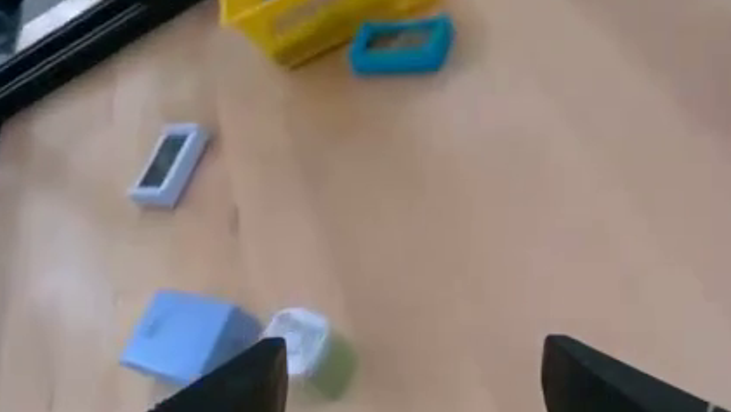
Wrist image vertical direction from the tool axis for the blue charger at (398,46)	up
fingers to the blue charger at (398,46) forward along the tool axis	28.8 cm
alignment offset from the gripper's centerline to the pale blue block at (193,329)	left 9.6 cm; down 7.0 cm
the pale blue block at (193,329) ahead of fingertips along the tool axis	15.3 cm
